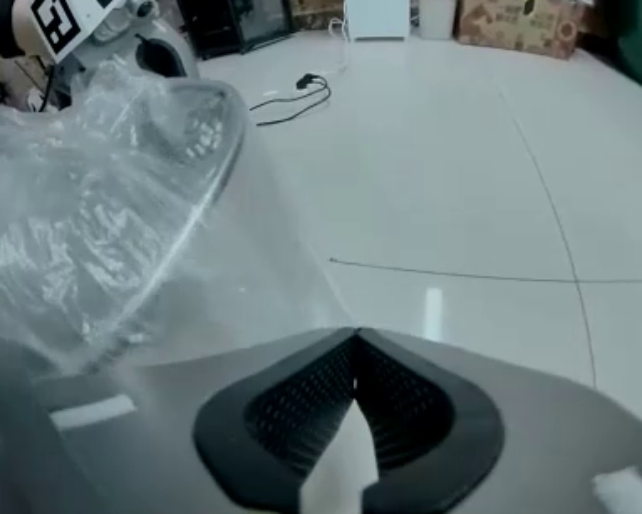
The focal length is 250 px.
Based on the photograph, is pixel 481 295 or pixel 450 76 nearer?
pixel 481 295

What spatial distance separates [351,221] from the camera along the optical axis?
432 mm

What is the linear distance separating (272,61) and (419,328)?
125.8 centimetres

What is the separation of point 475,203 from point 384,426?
42.1 cm

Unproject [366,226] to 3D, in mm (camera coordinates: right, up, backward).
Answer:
(76, 50, -420)

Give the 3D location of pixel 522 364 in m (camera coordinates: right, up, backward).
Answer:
(0.251, -0.152, -0.265)

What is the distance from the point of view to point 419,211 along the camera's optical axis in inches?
16.20

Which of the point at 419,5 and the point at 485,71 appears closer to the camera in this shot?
the point at 485,71

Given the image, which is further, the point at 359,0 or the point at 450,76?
the point at 359,0

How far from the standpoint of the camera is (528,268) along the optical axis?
318mm

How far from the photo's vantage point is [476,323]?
12.03 inches

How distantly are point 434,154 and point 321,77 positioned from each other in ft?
1.612

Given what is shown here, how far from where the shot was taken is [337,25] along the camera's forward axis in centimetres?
109.1

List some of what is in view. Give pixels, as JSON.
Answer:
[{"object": "bag", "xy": [91, 223]}]

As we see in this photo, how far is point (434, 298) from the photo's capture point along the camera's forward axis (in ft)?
1.107

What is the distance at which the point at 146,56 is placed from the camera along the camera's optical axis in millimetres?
183

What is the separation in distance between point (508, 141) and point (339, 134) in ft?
1.363

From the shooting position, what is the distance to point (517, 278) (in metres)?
0.317
